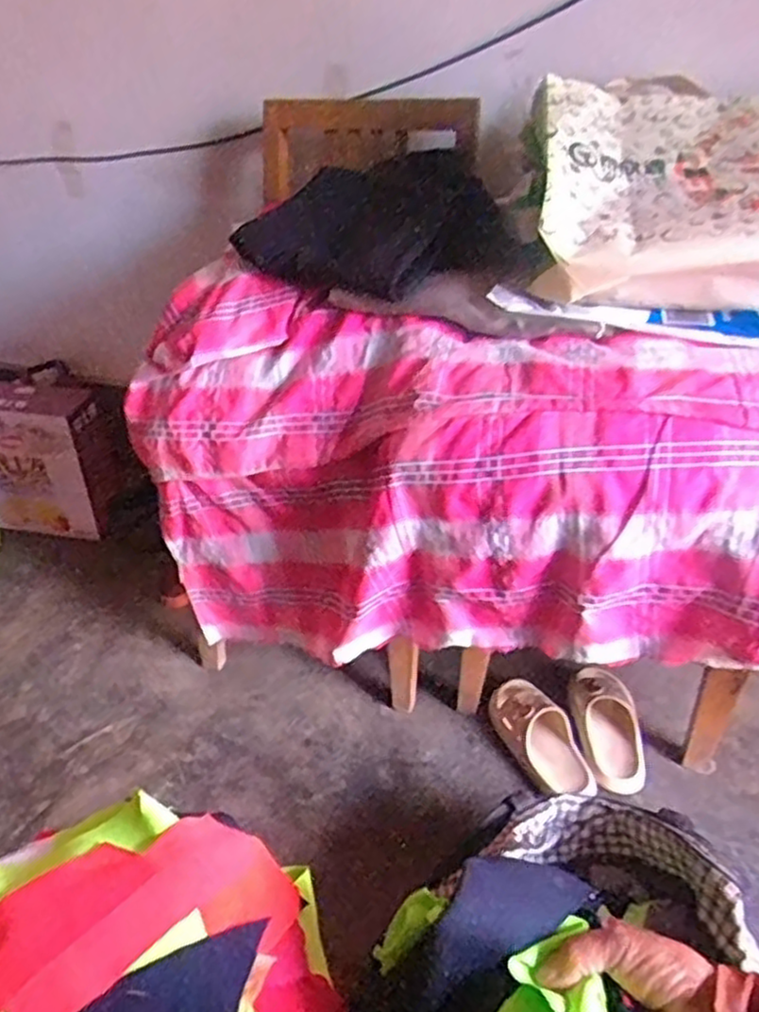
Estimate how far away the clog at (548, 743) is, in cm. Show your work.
Edge pixels: (507, 680), (583, 794)
Physical span ~ 21.6 cm
Span in pixels = sqrt((583 - 507)**2 + (794 - 680)**2) = 137 px
Focal length ~ 720 px
Distance from the camera = focal length * physical span / span in pixels = 720 * 21.6 / 137 = 113.5 cm
